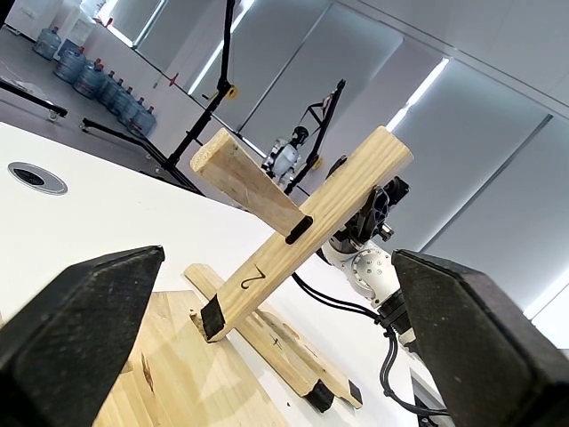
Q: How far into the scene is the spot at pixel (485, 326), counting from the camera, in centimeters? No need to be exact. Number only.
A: 6
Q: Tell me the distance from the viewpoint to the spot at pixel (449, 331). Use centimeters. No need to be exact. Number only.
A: 7
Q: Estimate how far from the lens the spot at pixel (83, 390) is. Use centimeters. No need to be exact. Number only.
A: 6
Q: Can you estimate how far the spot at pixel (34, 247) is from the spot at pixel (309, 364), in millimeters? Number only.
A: 331
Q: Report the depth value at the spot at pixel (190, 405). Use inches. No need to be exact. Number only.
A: 7
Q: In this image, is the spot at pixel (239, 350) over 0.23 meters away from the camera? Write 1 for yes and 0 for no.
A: 1
